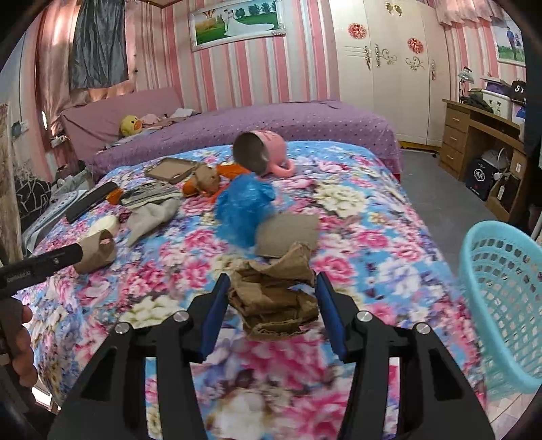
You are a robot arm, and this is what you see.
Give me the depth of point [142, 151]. approx. 102.8 centimetres
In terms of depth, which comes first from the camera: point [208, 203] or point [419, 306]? point [419, 306]
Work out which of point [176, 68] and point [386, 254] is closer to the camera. point [386, 254]
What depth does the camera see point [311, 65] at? approx. 215.6 centimetres
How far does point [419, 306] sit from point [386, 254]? approx. 5.8 centimetres
